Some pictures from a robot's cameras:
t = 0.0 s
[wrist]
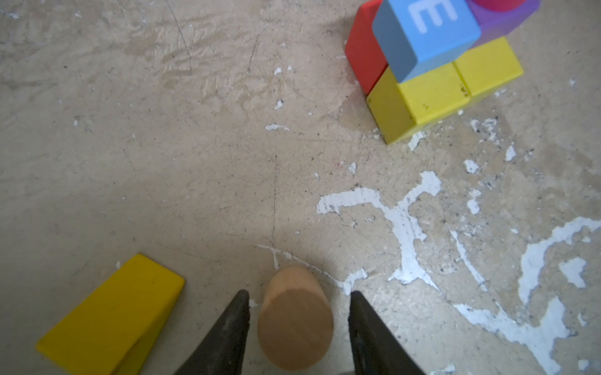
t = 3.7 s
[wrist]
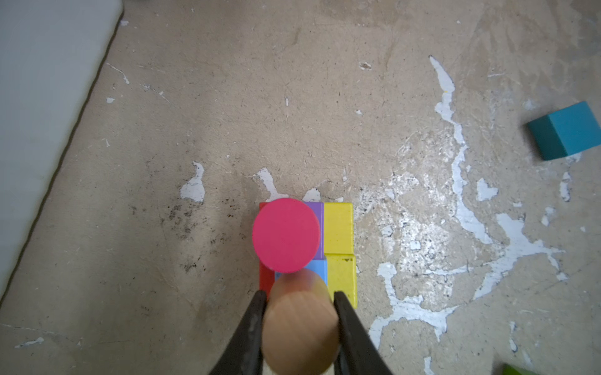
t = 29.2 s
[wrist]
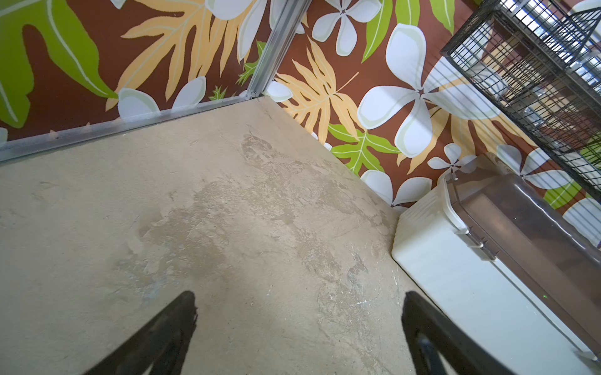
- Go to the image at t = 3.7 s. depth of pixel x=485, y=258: 15.2 centimetres.
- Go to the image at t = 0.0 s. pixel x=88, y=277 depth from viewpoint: 10.5 centimetres.
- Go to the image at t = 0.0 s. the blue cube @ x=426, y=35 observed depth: 8.2 centimetres.
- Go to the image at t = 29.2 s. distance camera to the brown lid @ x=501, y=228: 30.1 centimetres.
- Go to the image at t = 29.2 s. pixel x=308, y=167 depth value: 43.6 centimetres.
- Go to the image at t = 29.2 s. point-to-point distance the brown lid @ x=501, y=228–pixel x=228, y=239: 37.7 centimetres.
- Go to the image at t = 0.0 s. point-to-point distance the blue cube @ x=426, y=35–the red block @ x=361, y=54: 3.7 centimetres.
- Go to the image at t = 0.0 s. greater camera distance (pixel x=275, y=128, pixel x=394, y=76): Pixel x=275, y=128.
